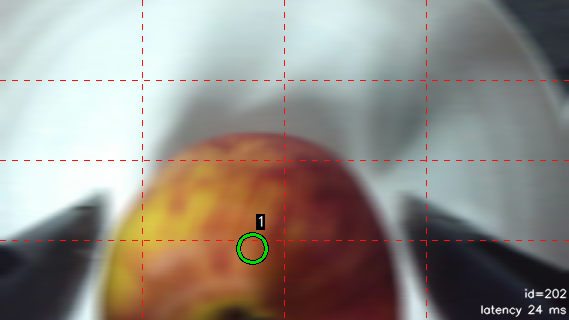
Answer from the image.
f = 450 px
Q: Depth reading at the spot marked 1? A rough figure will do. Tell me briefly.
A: Roughly 8 centimetres.
